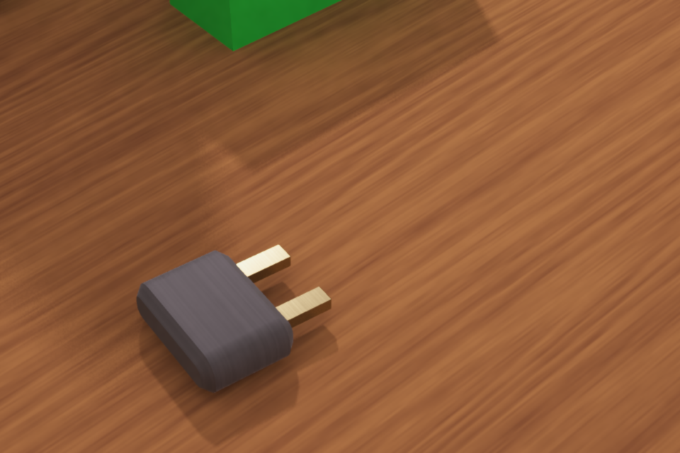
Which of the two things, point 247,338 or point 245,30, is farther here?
point 245,30

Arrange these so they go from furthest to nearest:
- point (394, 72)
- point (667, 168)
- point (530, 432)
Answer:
point (394, 72)
point (667, 168)
point (530, 432)

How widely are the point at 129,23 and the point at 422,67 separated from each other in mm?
112

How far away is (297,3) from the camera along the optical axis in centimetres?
54.3

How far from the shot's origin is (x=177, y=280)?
0.43 m

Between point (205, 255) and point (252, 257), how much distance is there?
1.5 cm

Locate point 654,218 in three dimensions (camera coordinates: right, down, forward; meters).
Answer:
(0.100, -0.003, 0.465)

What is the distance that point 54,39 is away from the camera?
1.775ft

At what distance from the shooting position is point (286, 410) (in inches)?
16.07

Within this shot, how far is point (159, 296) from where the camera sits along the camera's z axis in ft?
1.38

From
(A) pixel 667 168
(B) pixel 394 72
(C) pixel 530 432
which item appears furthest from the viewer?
(B) pixel 394 72

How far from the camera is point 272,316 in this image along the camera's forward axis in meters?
0.41

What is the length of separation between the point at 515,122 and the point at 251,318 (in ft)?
0.45

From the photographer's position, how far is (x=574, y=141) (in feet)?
1.62

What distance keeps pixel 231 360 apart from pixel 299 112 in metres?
0.13

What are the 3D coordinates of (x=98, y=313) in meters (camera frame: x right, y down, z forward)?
(-0.072, 0.026, 0.436)

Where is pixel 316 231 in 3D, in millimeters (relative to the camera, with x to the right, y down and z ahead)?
(-7, 2, 462)

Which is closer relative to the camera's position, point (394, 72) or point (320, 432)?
point (320, 432)

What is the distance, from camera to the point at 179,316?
1.364 ft

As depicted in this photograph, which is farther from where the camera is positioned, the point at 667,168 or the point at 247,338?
the point at 667,168

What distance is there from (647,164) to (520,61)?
69 mm

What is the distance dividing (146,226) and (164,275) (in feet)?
0.13

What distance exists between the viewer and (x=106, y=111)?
50.9cm
